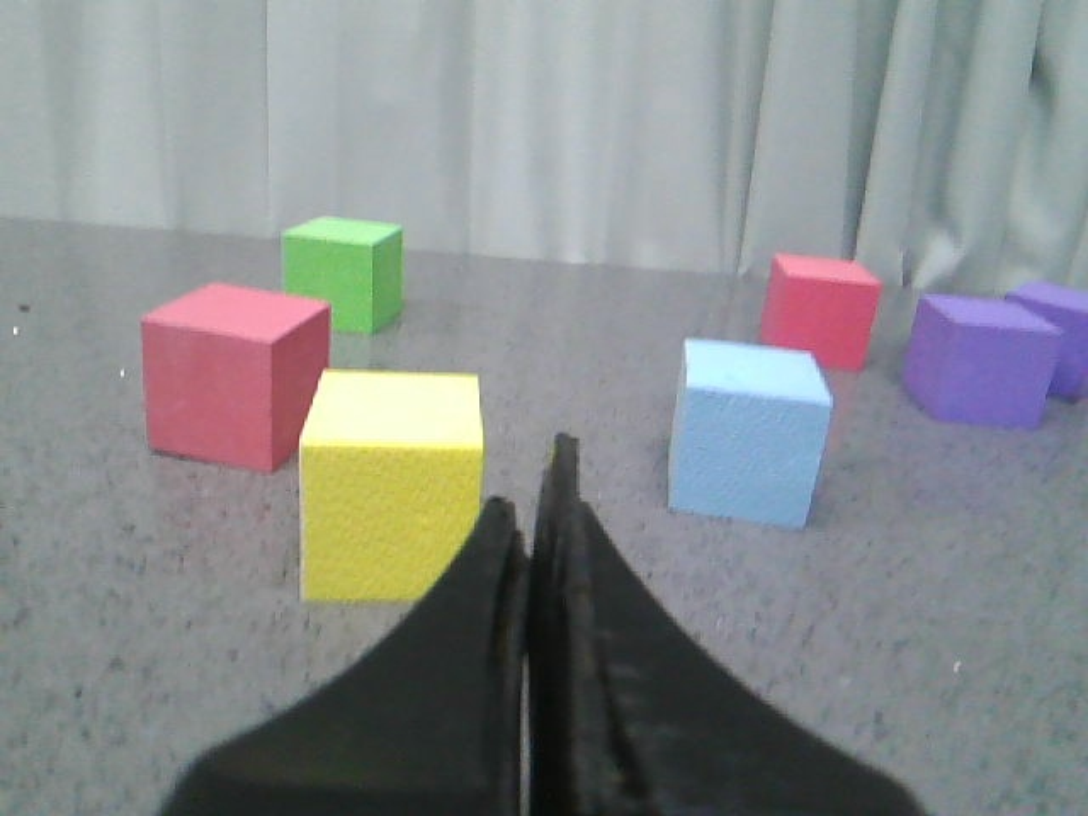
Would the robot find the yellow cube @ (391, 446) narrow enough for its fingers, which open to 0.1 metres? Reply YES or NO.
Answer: YES.
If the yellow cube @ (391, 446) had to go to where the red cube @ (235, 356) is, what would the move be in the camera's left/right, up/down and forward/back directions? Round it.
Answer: Left: 0.08 metres; up: 0.03 metres; forward: 0.08 metres.
